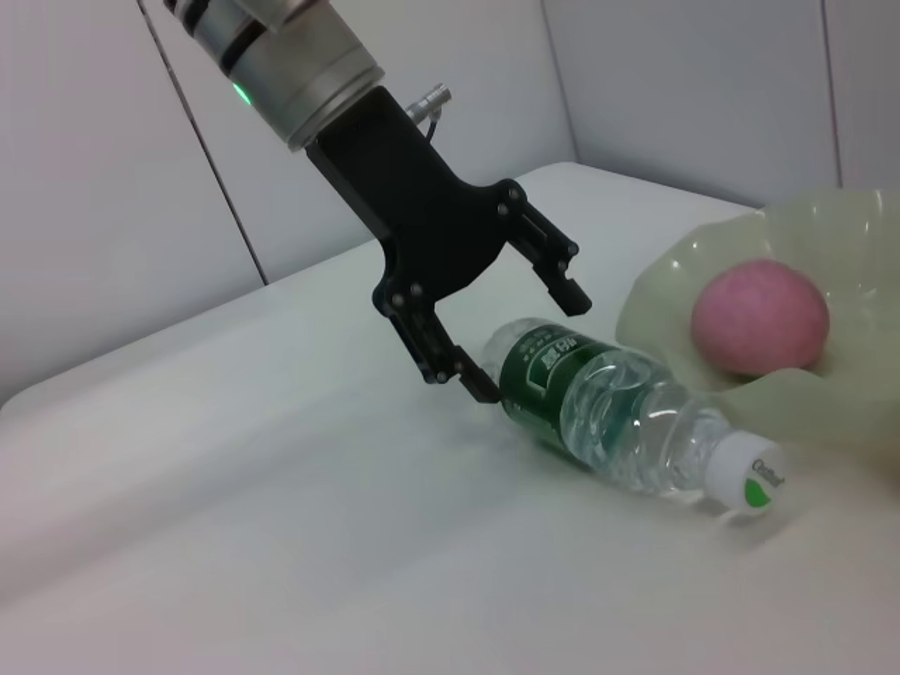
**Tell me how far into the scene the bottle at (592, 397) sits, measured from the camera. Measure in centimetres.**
~39.8cm

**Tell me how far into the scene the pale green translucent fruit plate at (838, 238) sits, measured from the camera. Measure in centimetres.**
~49.1cm

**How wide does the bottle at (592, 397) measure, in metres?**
~0.059m

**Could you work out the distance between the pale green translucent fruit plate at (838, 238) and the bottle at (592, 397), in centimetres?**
~19.9cm

